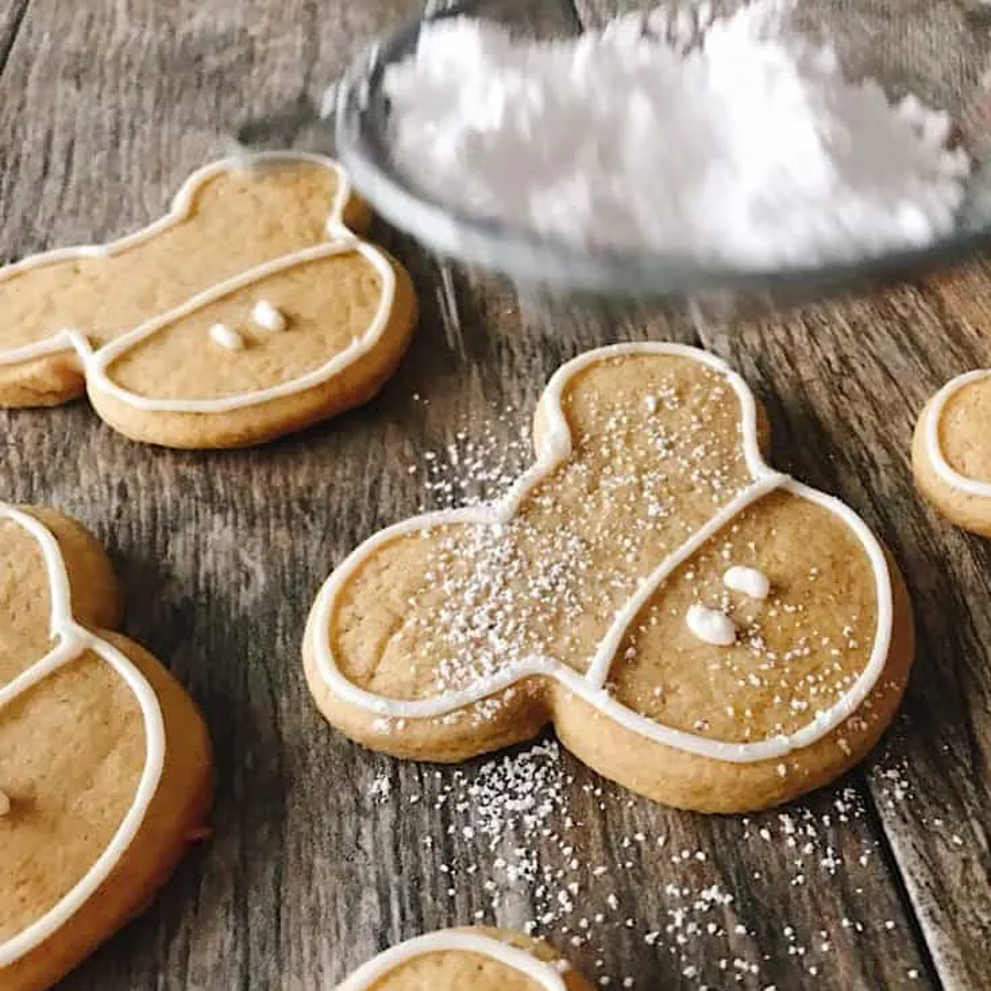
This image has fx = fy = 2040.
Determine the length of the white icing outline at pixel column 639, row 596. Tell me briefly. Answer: Around 0.075 m long.
